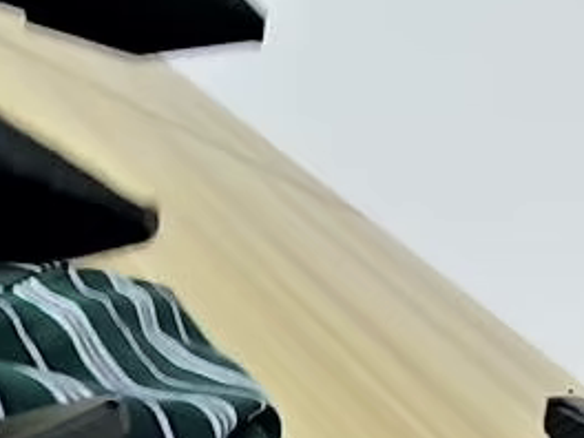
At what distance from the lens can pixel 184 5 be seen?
0.161 m

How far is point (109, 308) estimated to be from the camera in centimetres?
27.7

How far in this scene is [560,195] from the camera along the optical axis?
2.130ft

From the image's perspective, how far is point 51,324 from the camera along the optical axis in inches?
9.69
